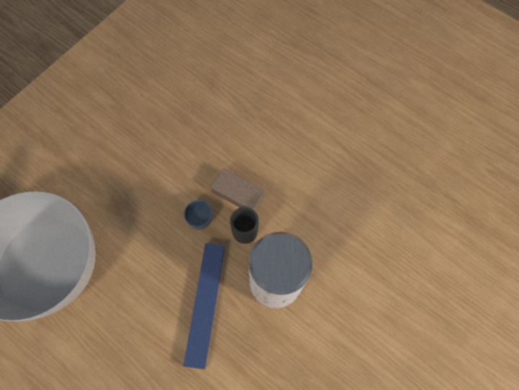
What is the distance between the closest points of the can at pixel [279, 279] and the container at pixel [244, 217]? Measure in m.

0.027 m

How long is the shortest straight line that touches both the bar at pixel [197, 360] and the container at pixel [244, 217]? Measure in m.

0.017 m

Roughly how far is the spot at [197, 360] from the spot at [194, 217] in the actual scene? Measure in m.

0.179 m

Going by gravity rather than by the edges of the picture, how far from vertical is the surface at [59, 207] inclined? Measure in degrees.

16°

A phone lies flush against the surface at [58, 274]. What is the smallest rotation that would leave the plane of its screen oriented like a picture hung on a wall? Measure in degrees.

90°

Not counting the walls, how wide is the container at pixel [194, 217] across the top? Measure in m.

0.034 m

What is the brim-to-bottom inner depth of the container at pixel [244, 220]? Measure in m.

0.044 m

